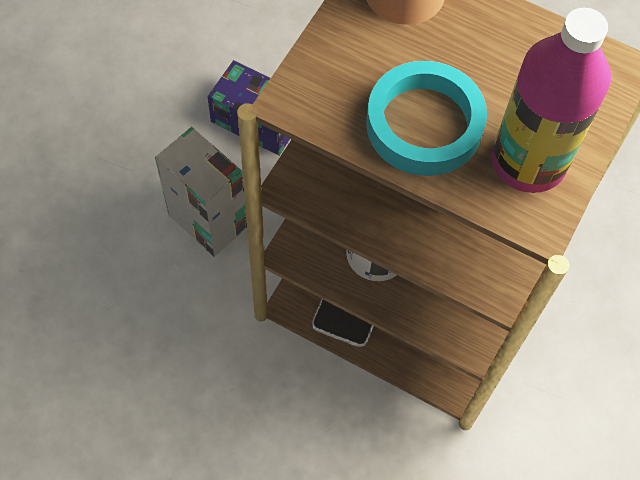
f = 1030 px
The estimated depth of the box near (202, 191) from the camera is 1.3 m.
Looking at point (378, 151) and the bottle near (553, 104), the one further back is point (378, 151).
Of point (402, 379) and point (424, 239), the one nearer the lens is point (424, 239).
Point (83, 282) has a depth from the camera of 1.4 m.
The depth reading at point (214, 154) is 1.3 m.
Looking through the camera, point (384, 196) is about 1.1 m away.
